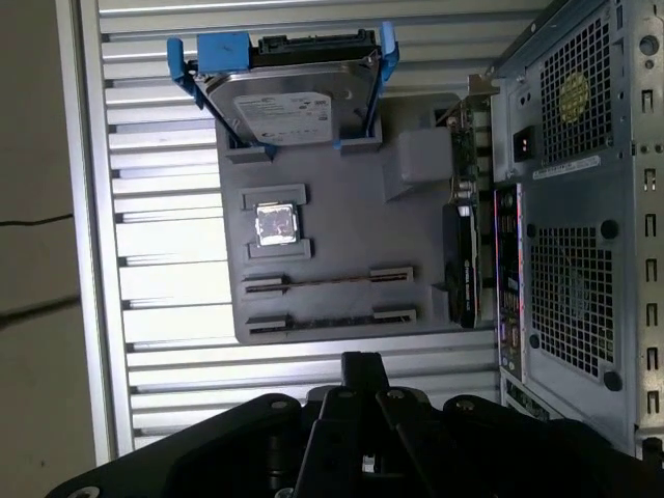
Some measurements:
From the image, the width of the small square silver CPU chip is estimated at 35 millimeters.
